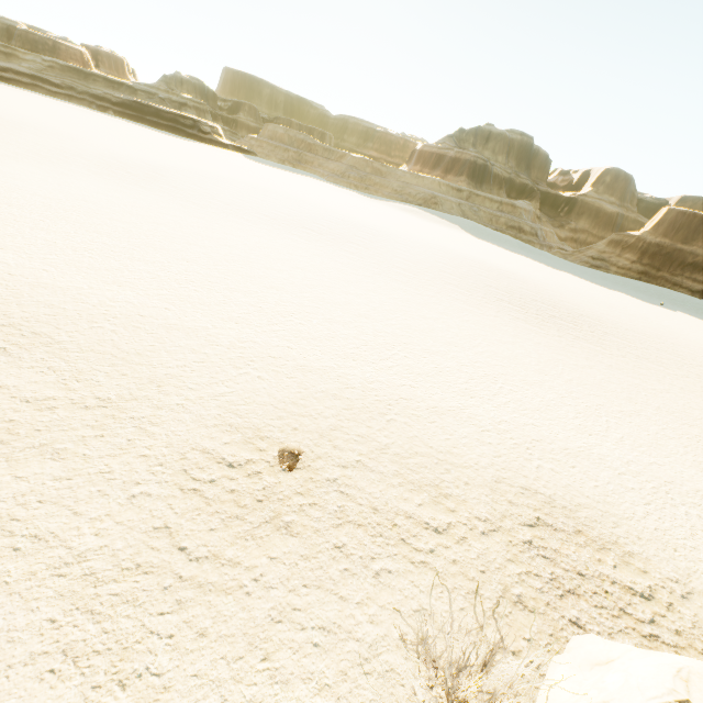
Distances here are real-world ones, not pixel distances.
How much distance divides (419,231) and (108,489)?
48913 mm

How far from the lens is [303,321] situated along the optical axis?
12.0 meters

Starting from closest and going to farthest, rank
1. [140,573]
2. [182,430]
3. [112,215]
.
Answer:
[140,573] < [182,430] < [112,215]

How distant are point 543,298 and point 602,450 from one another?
2216cm

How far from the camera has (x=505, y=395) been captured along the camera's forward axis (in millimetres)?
11266

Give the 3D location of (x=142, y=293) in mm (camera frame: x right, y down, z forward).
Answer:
(-6283, -1732, 10555)

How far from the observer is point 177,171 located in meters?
34.7

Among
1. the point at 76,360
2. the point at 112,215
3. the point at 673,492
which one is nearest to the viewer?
the point at 76,360

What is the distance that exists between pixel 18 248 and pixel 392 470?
42.9 feet

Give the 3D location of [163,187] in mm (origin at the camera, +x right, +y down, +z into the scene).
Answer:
(-13851, -12074, 25844)

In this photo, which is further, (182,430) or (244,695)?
(182,430)

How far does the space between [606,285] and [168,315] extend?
64922 mm

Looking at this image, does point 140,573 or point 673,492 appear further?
point 673,492

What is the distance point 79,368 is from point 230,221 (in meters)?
17.5

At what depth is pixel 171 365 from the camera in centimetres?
796

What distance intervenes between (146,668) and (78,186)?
946 inches

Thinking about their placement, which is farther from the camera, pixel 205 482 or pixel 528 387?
pixel 528 387

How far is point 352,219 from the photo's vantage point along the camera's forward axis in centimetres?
3988

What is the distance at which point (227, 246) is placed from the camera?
17234 millimetres

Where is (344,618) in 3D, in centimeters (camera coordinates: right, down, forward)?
(-9, 339, 445)

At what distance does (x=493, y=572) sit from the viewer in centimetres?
561

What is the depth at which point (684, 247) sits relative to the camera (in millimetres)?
66312

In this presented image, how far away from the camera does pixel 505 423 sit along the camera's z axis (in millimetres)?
9766
